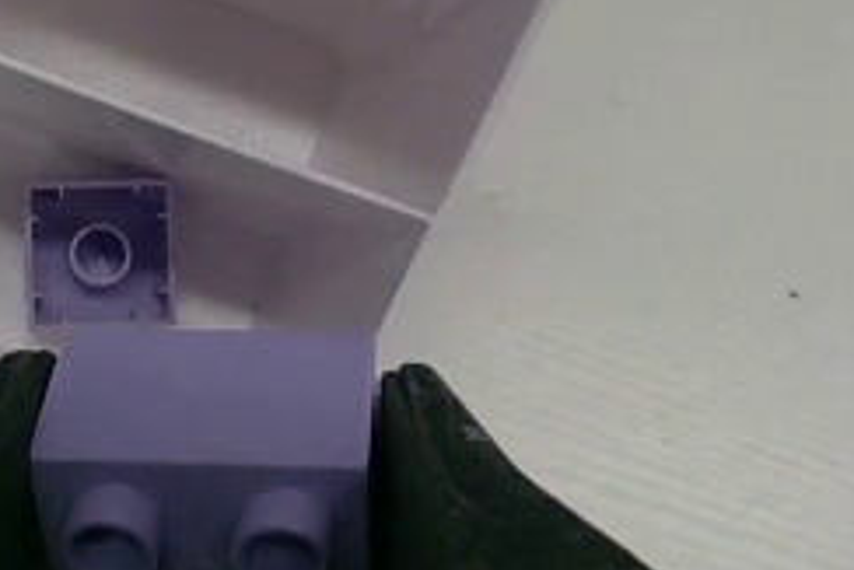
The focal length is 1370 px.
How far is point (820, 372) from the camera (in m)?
0.344
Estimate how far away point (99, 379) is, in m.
0.130
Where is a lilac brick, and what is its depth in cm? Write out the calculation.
Pixel: (204, 456)
Edge pixels: (40, 514), (365, 514)
Size in pixels = 365 − 40 = 325 px
Actual size ≈ 3.0 cm
Distance from the camera = focal length × actual size ÷ size in pixels = 1370 × 3.0 ÷ 325 = 12.6 cm
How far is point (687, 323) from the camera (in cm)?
33.9
